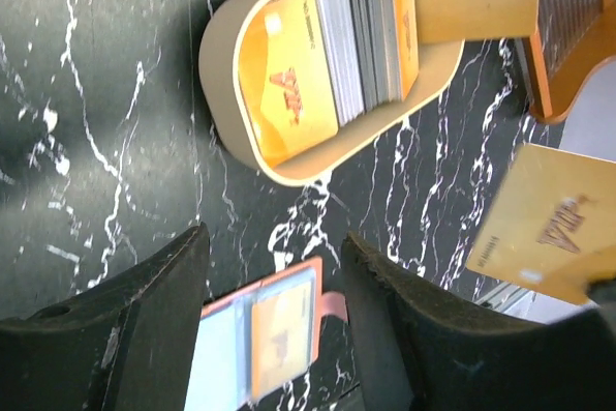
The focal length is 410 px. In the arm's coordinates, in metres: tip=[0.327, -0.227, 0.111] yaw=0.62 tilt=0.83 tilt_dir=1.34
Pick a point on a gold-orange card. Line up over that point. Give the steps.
Gold-orange card: at (546, 241)
Going straight down, the gripper lands at: (163, 169)
Offset right in the image ≈ 0.101 m
Offset up in the image ≈ -0.013 m
Image right, in the arm's axes = (cos(yaw), sin(yaw)) = (cos(0.62), sin(0.62)) = (0.814, 0.581)
Image up, in the arm's axes = (-sin(yaw), cos(yaw)) = (-0.581, 0.814)
Move = offset right · image right + offset up · image up = 0.101 · (0.814, 0.581) + (-0.013) · (-0.581, 0.814) = (0.090, 0.048) m
New position = tip + move = (0.327, -0.227) + (0.090, 0.048) = (0.417, -0.179) m
Length of the move = √(0.090² + 0.048²) = 0.102 m
Lined up before the move (within 0.02 m)? 0.102 ≥ 0.02, so no
